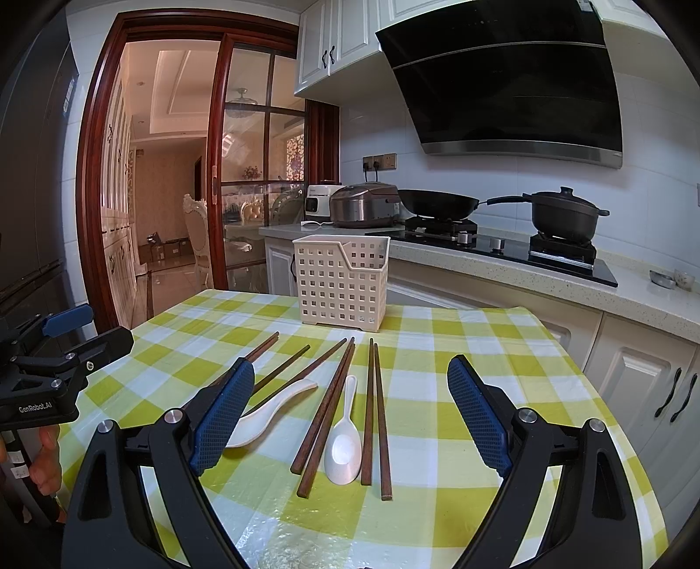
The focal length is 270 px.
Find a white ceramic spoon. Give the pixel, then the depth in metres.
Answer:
(344, 441), 0.205 metres

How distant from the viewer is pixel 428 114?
95.2 centimetres

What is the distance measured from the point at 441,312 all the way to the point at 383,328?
0.464 ft

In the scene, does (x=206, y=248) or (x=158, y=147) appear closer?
(x=206, y=248)

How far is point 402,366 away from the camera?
1.141ft

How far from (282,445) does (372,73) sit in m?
1.488

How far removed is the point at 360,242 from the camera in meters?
0.478

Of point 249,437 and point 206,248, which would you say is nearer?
point 249,437

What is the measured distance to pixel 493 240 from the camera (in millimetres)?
628

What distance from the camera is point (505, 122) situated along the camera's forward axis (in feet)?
2.476

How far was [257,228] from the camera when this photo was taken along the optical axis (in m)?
1.595

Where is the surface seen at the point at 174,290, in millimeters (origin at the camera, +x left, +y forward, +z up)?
(2332, 3018, -9)

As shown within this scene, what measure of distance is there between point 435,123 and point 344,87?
65.1cm

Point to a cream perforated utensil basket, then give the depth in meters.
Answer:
(341, 284), 0.434 meters

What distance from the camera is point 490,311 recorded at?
1.699ft

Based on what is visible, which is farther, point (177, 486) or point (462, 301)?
point (462, 301)

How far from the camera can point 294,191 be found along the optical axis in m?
1.716

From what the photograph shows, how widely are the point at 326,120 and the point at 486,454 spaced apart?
1987 mm

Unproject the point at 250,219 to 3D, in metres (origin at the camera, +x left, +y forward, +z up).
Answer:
(0.619, 1.546, 0.433)
